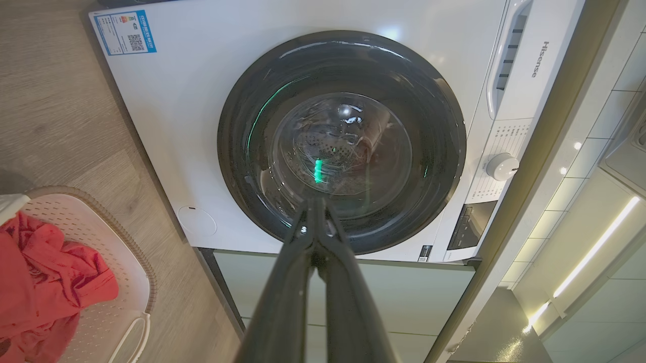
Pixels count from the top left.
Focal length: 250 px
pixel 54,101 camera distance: 0.40 metres
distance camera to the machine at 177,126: 0.51 metres
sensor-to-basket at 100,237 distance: 0.38 metres
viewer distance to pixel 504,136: 0.44 metres
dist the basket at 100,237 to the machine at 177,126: 0.25 metres
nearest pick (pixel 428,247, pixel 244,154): pixel 244,154
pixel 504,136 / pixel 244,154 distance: 0.49 metres
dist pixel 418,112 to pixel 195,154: 0.46 metres
